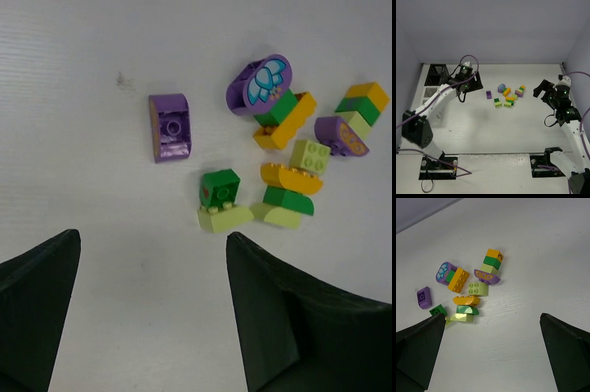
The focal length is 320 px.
Q1. Looking at this frame, how far are the fingertips from the small purple studded plastic brick near [171, 127]? (in m) No need to be exact.
A1. 0.17 m

